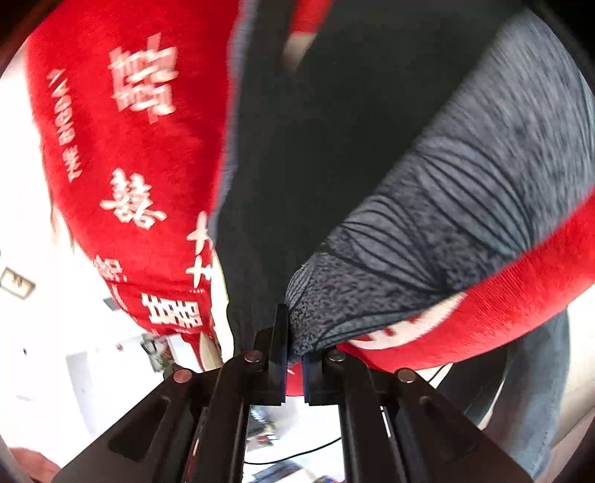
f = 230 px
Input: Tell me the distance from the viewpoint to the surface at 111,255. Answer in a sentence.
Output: The camera sees the surface at 111,255 at a depth of 65.2 centimeters.
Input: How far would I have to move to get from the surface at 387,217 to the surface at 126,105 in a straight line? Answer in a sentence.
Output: The surface at 387,217 and the surface at 126,105 sit about 51.5 centimeters from each other.
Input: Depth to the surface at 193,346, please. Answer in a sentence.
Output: Measured from the camera, the surface at 193,346 is 150.6 centimeters away.
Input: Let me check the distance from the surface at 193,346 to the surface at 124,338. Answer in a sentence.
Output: distance from the surface at 193,346 to the surface at 124,338 is roughly 127.2 centimeters
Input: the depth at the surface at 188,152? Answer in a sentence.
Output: The range from the camera to the surface at 188,152 is 43.3 centimeters.
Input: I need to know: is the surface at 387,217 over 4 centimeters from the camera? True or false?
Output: true
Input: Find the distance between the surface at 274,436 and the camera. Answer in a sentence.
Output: The range from the camera to the surface at 274,436 is 270.4 centimeters.
